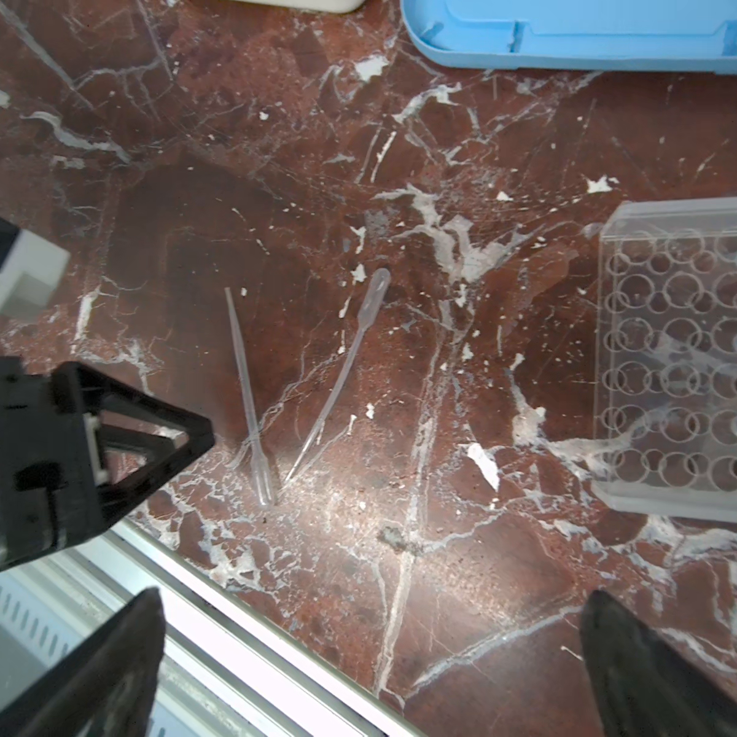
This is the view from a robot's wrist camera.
In the camera view, which side of the blue lid, left or right, faces away from the gripper?

right

Knock the pipette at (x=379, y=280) into the blue lid: which way does the blue lid go on camera, left or right?

right

